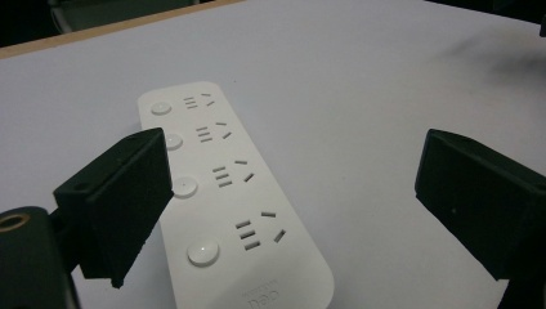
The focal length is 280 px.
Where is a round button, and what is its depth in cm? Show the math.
Pixel: (204, 250)
Edge pixels: (187, 253), (218, 253)
Span in pixels = 218 - 187 = 31 px
Real span ~ 1.4 cm
Depth = focal length * real span / span in pixels = 280 * 1.4 / 31 = 12.6 cm
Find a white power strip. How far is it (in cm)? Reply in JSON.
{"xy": [247, 263], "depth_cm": 13.0}
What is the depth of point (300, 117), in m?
0.26
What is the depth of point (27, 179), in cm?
20.3
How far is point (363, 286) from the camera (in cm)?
15.2
